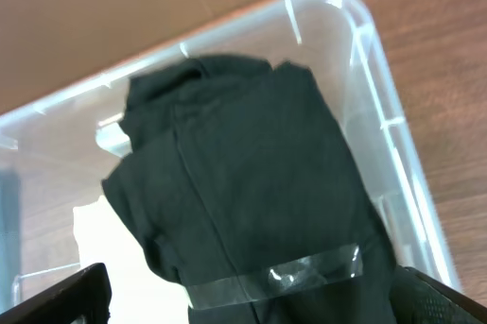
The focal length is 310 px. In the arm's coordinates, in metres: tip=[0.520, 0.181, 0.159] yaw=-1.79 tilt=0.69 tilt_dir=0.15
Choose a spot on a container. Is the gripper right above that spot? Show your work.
Container: pixel (24, 140)
Where the gripper would land: (315, 250)
Error right in the image: about -0.174 m
Error up in the image: about 0.071 m
Image right, in the arm's axes = (cos(yaw), sin(yaw)) = (cos(-1.79), sin(-1.79)) = (-0.217, -0.976)
Image up, in the arm's axes = (-sin(yaw), cos(yaw)) = (0.976, -0.217)
Move = error right * image right + error up * image up = -0.174 * (-0.217, -0.976) + 0.071 * (0.976, -0.217) = (0.107, 0.154) m
Target = tip + move = (0.520, 0.181) + (0.107, 0.154) = (0.627, 0.335) m
Distance to move = sqrt(0.107^2 + 0.154^2) = 0.188 m
Lined up (within 0.02 m)? 0.188 >= 0.02, so no
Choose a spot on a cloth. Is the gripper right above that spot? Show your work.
Cloth: pixel (149, 301)
Where the gripper would land: (315, 250)
Error right in the image: about -0.152 m
Error up in the image: about -0.050 m
Image right, in the arm's axes = (cos(yaw), sin(yaw)) = (cos(-1.79), sin(-1.79)) = (-0.217, -0.976)
Image up, in the arm's axes = (-sin(yaw), cos(yaw)) = (0.976, -0.217)
Move = error right * image right + error up * image up = -0.152 * (-0.217, -0.976) + (-0.050) * (0.976, -0.217) = (-0.016, 0.159) m
Target = tip + move = (0.520, 0.181) + (-0.016, 0.159) = (0.504, 0.340) m
Distance to move = sqrt((-0.016)^2 + 0.159^2) = 0.160 m
Lined up (within 0.02 m)? 0.160 >= 0.02, so no
